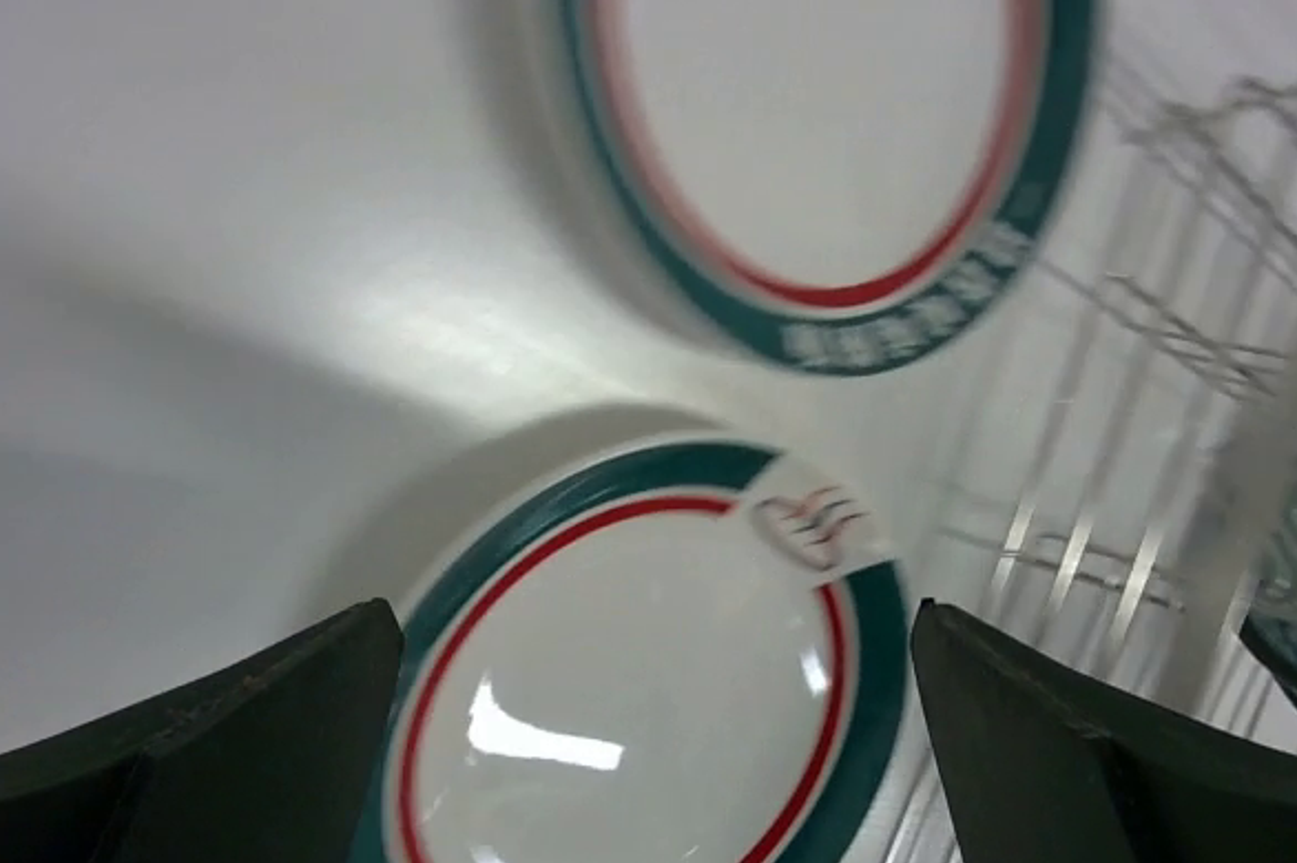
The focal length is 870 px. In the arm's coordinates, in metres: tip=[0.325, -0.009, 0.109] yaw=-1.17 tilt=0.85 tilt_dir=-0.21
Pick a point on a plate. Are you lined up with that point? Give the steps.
Plate: pixel (831, 156)
Spot straight below the gripper: (488, 531)
Offset right in the image ≈ 0.112 m
Offset up in the image ≈ 0.098 m
Image right, in the arm's axes = (cos(yaw), sin(yaw)) = (cos(-1.17), sin(-1.17)) = (0.390, -0.921)
Image up, in the arm's axes = (-sin(yaw), cos(yaw)) = (0.921, 0.390)
Move = offset right · image right + offset up · image up = 0.112 · (0.390, -0.921) + 0.098 · (0.921, 0.390) = (0.134, -0.065) m
Goal = tip + move = (0.325, -0.009) + (0.134, -0.065) = (0.459, -0.074) m
Distance to move = √(0.134² + (-0.065)²) = 0.149 m
Lined up (within 0.02 m)? 0.149 ≥ 0.02, so no
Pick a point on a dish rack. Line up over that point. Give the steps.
Dish rack: pixel (1229, 337)
Spot straight below the gripper: (488, 531)
Offset right in the image ≈ 0.368 m
Offset up in the image ≈ 0.042 m
Image right, in the arm's axes = (cos(yaw), sin(yaw)) = (cos(-1.17), sin(-1.17)) = (0.390, -0.921)
Image up, in the arm's axes = (-sin(yaw), cos(yaw)) = (0.921, 0.390)
Move = offset right · image right + offset up · image up = 0.368 · (0.390, -0.921) + 0.042 · (0.921, 0.390) = (0.182, -0.323) m
Goal = tip + move = (0.325, -0.009) + (0.182, -0.323) = (0.507, -0.332) m
Distance to move = √(0.182² + (-0.323)²) = 0.371 m
Already lined up (within 0.02 m)? 0.371 ≥ 0.02, so no
